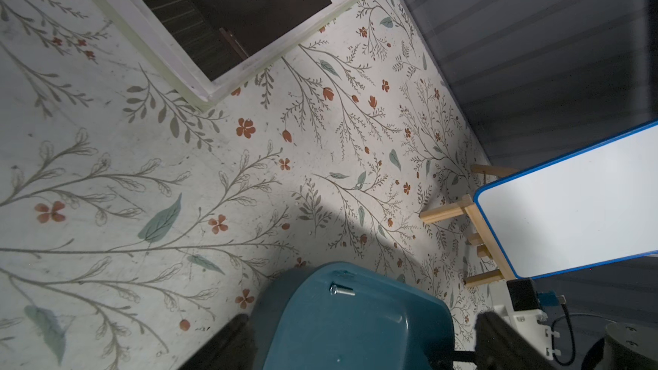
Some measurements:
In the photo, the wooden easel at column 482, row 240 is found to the right of the gripper.
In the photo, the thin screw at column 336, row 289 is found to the left of the gripper.
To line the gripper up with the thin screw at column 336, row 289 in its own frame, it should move 3 cm left and 12 cm down.
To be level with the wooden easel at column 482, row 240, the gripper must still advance 24 cm.
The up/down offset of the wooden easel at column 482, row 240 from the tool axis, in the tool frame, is 16 cm down.
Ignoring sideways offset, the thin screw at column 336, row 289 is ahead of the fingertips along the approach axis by 13 cm.
